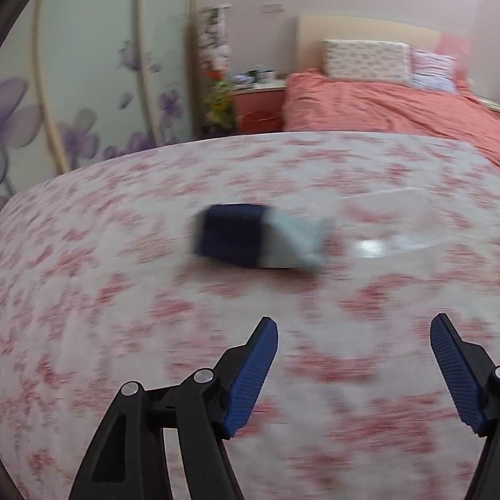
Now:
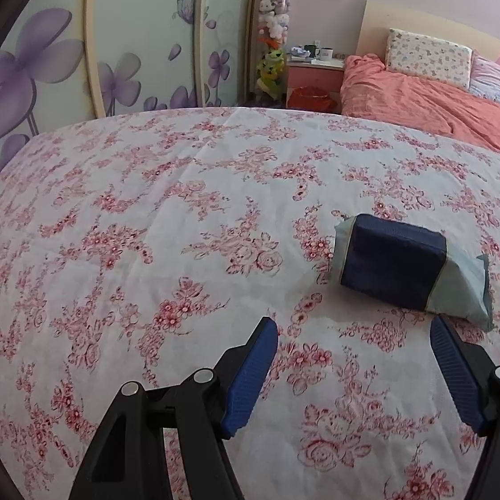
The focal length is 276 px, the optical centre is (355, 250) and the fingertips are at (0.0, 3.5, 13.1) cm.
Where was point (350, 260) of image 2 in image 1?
[206, 237]
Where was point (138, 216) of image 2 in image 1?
[90, 240]
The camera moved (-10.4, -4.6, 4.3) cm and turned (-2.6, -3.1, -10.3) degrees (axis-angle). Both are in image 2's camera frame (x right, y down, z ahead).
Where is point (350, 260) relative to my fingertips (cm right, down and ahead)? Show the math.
Same point in image 1: (206, 237)
Lens distortion: too large to triangulate
Depth by eye: about 15.6 cm
Right of the camera = (x - centre x) * depth / focal length = (350 - 355) * 15.6 / 276 = -0.3 cm
Down from the camera = (y - centre y) * depth / focal length = (260 - 250) * 15.6 / 276 = 0.6 cm
Offset = (right, down, depth) - fingertips = (-0.3, 0.6, 15.6) - (0.0, 3.5, 13.1) = (-0.3, -2.9, 2.5) cm
Between the fingers? no
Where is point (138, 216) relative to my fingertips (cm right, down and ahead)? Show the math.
Same point in image 1: (90, 240)
Lens distortion: too large to triangulate
Depth by eye: about 17.6 cm
Right of the camera: about -18.2 cm
Down from the camera: about -2.8 cm
Offset = (right, down, depth) - fingertips = (-18.2, -2.8, 17.6) - (0.0, 3.5, 13.1) = (-18.2, -6.3, 4.5) cm
Between the fingers? no
